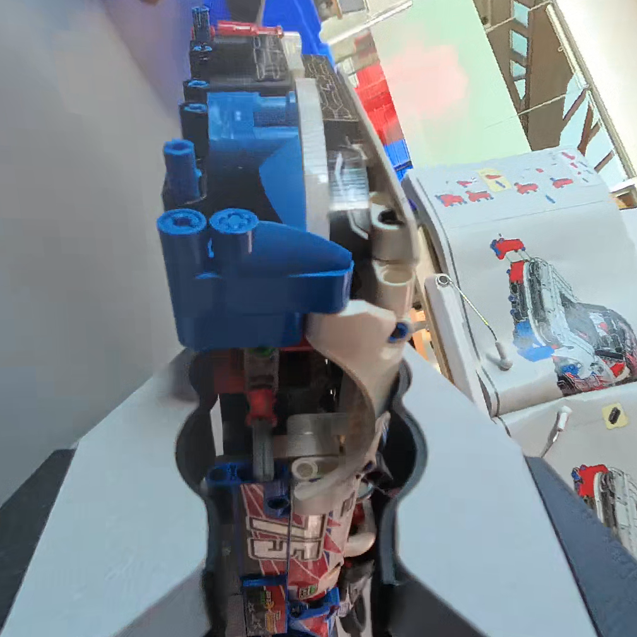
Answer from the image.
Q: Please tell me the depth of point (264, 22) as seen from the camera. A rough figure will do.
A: 0.64 m
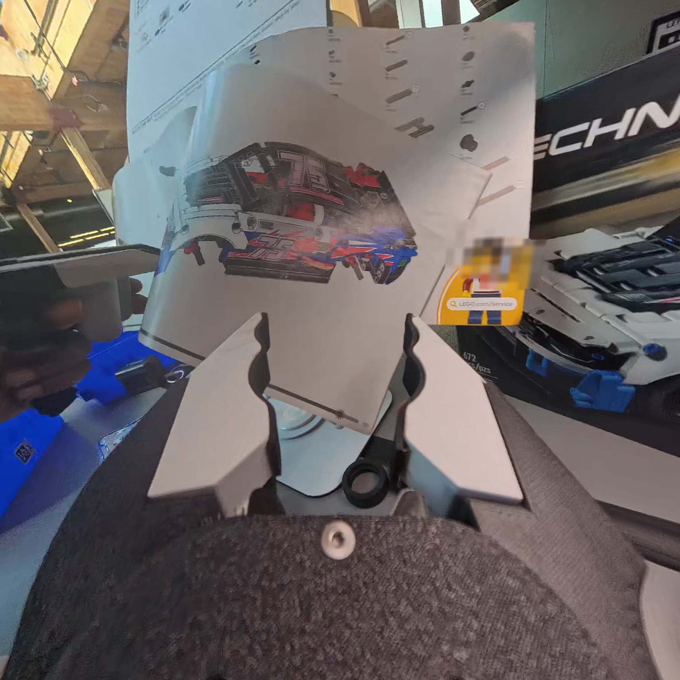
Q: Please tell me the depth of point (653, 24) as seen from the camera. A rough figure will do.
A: 1.37 m
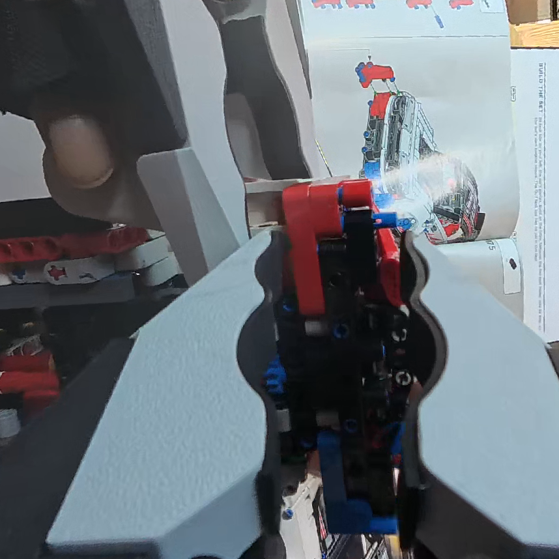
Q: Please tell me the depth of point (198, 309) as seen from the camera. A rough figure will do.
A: 0.10 m
